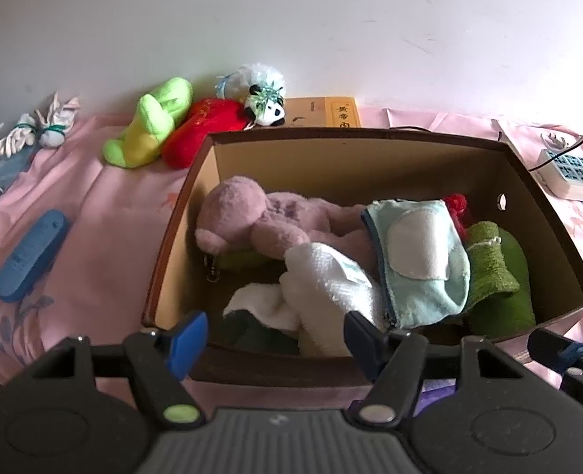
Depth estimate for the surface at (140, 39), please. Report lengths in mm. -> 464 millimetres
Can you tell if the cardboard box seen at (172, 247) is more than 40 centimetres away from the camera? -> no
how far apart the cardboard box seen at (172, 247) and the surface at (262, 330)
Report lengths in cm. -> 8.6 centimetres
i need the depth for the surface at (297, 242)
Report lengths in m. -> 0.228 metres
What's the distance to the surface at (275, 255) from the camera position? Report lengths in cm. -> 23.8 centimetres
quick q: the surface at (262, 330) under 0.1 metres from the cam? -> no
